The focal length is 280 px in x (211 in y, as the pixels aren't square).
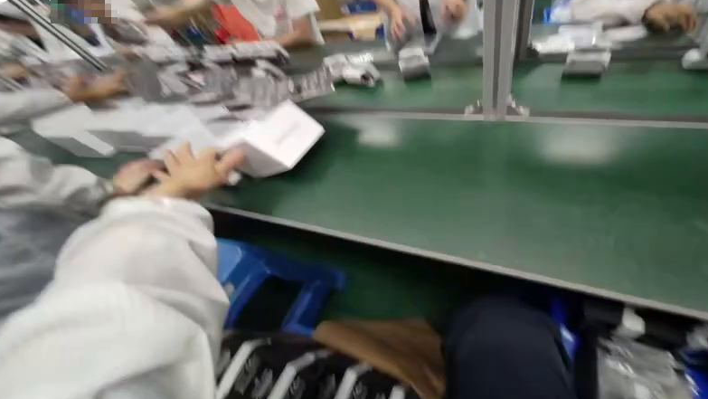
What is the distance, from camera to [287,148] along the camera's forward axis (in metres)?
0.462

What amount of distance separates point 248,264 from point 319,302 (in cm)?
31.3

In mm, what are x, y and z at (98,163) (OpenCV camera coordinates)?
(-668, -138, 901)

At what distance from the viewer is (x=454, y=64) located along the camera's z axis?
0.973 meters

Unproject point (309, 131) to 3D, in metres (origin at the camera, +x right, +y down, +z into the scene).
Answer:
(-0.072, -0.156, 0.495)

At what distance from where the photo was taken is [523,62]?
23.51 inches

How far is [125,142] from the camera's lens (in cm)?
80.6

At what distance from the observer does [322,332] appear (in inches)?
28.81

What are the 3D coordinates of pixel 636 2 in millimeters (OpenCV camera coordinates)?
(769, -719, 573)

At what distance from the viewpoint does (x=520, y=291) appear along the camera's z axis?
0.334 metres

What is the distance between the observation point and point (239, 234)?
0.789 m

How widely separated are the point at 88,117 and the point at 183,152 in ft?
1.844

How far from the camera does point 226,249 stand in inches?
30.30

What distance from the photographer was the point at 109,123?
2.509 feet
